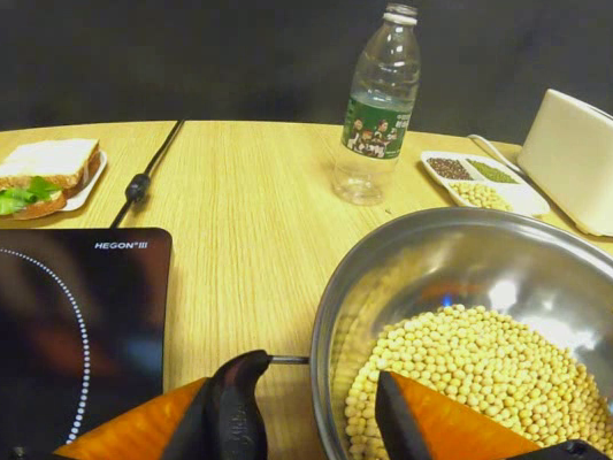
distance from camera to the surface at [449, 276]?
approximately 25.2 centimeters

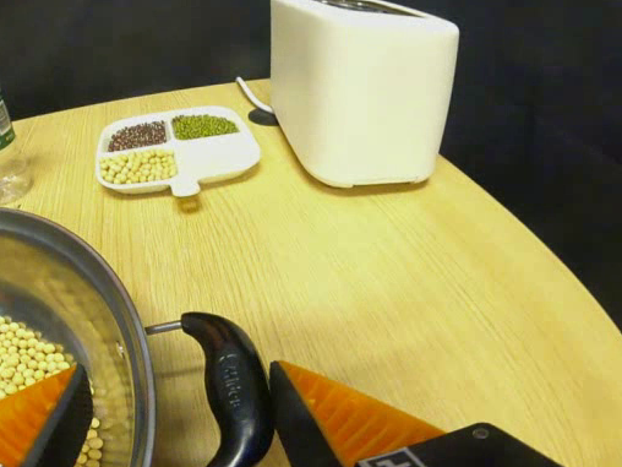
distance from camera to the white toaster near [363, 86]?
approximately 24.4 centimeters

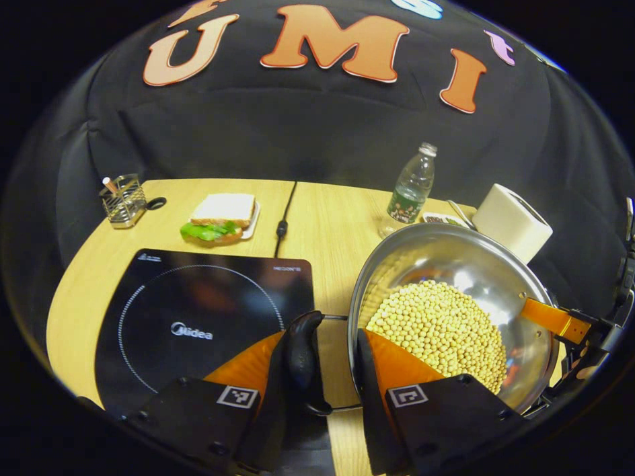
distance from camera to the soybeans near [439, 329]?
approximately 18.5 centimeters

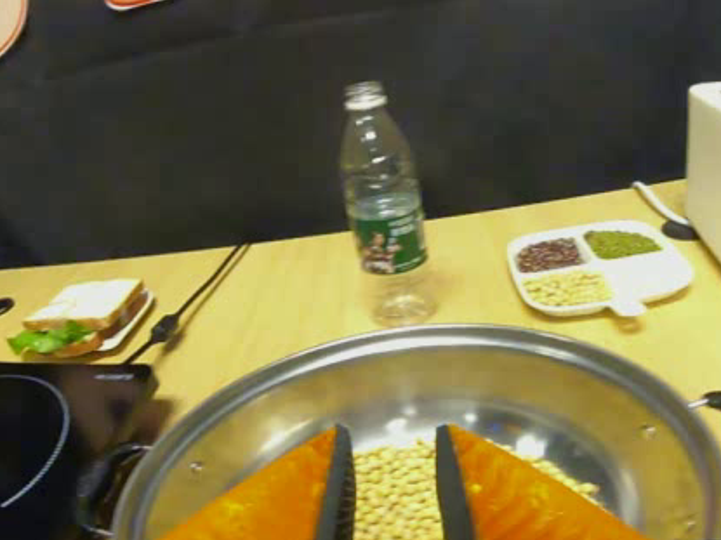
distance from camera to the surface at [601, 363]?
approximately 25.8 centimeters

